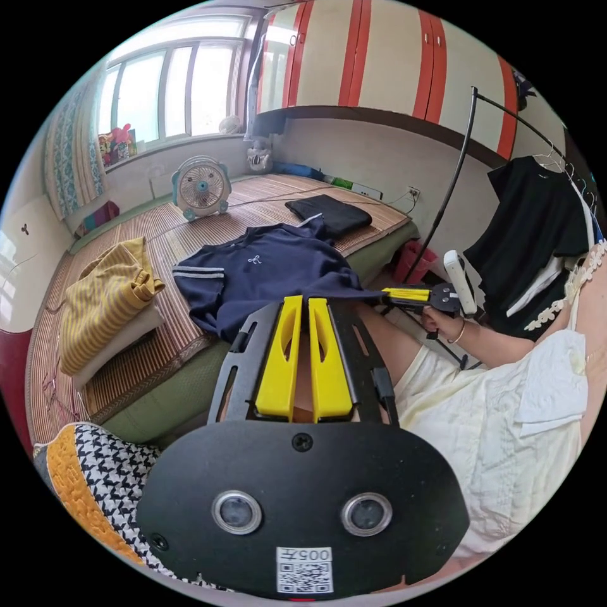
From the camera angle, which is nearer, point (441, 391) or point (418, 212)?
point (441, 391)

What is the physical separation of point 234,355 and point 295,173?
1.796 m

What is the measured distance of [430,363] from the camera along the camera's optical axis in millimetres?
289

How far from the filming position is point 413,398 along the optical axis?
0.800ft

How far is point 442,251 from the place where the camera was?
3.642ft

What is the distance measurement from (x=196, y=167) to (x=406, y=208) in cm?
138.5

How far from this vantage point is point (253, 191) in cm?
99.7

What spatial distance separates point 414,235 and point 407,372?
1.128 m

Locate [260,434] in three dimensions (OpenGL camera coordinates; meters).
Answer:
(-0.015, -0.041, -0.048)

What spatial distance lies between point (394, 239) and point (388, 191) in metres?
0.694

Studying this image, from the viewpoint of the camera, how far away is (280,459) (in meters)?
0.042

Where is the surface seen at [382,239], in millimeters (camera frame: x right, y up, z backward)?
(351, 305, -731)

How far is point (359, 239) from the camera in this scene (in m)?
0.663

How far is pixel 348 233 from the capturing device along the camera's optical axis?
680mm

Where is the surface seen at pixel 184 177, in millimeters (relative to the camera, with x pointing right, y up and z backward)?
(-529, 562, -545)

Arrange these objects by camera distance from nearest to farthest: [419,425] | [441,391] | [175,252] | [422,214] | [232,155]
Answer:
[419,425] < [441,391] < [175,252] < [422,214] < [232,155]

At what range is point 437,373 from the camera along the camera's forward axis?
0.274 m

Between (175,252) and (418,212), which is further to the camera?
(418,212)

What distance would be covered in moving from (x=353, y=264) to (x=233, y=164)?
1695 millimetres

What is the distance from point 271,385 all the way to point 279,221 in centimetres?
75.0

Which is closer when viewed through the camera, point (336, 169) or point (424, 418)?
point (424, 418)

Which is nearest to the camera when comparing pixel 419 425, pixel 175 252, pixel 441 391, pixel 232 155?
pixel 419 425

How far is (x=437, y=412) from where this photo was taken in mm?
186
